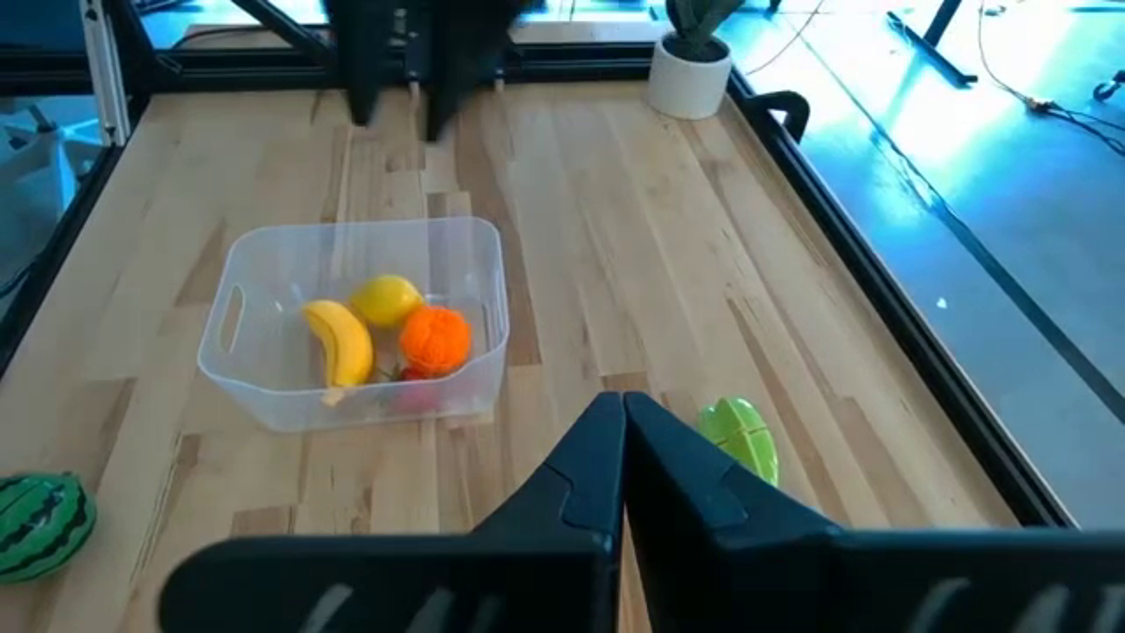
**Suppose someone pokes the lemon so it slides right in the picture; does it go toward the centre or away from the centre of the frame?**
toward the centre

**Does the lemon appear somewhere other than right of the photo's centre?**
yes

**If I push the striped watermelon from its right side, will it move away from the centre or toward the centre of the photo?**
away from the centre

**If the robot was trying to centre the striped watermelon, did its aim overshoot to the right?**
yes

